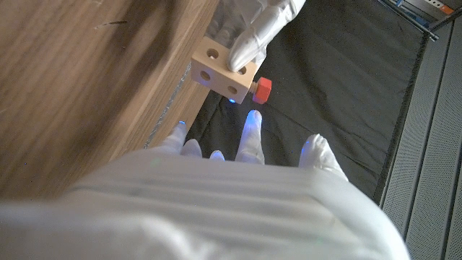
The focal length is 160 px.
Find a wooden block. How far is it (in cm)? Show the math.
Pixel: (229, 83)
Edges: (193, 55), (250, 85)
Size in pixels = √((250 - 193)² + (85 - 55)²) = 64 px
Physical size ≈ 6.0 cm
Depth = focal length · physical size / size in pixels = 160 · 6.0 / 64 = 15.0 cm
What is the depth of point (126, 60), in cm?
19.4
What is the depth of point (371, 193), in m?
0.666
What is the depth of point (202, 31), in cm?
34.9
